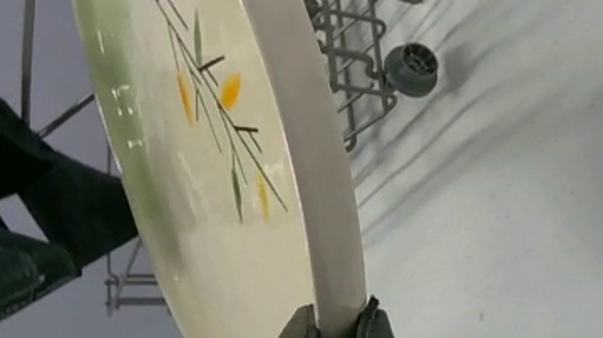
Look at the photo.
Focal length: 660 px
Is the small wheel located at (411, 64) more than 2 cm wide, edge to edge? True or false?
true
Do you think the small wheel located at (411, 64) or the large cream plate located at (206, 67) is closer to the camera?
large cream plate
